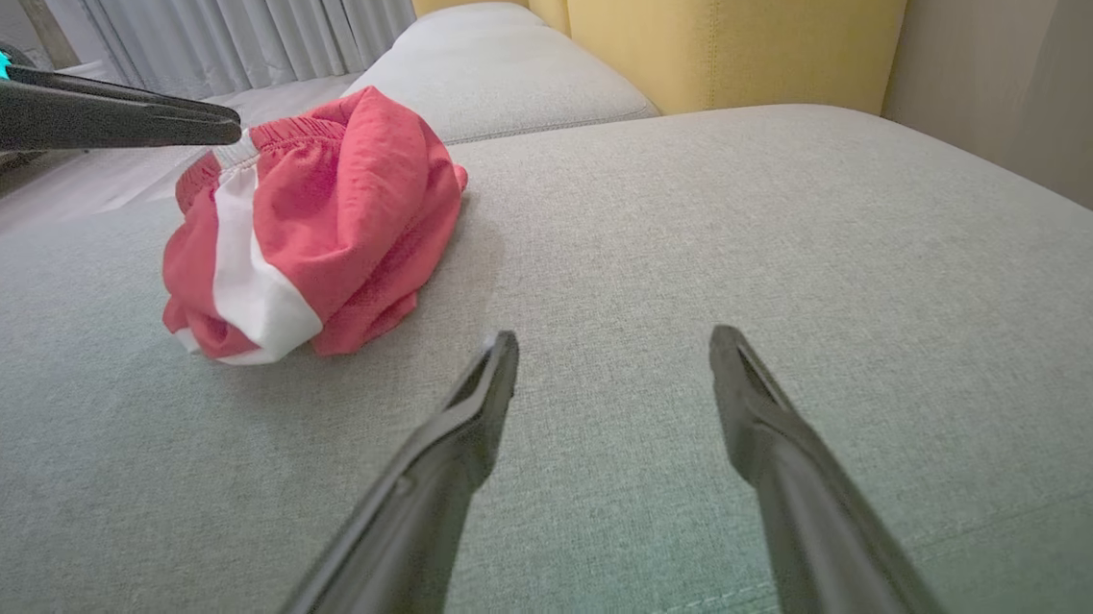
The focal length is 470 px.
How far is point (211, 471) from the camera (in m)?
0.191
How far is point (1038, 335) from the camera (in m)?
0.223
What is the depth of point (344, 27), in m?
3.193
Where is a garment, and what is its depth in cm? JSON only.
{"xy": [321, 204], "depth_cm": 21.0}
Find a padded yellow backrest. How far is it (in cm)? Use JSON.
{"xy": [740, 14], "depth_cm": 59.6}
